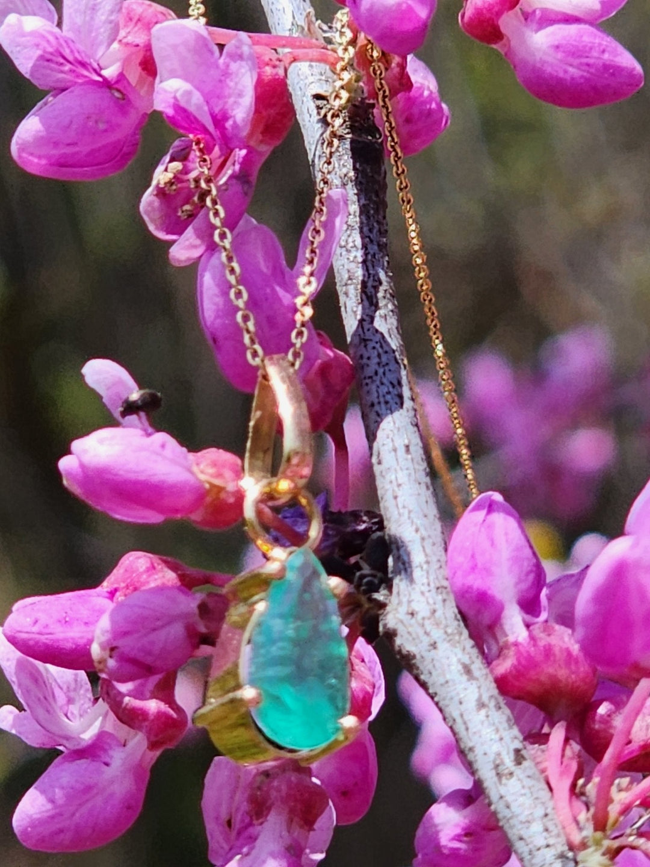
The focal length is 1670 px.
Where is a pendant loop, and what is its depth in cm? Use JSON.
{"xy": [292, 459], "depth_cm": 8.6}
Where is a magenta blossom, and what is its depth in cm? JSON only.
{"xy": [274, 311], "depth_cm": 9.2}
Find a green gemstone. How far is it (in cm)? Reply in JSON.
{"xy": [300, 659], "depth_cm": 8.3}
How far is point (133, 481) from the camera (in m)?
0.085
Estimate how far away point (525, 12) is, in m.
0.097
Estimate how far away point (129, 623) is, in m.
0.085
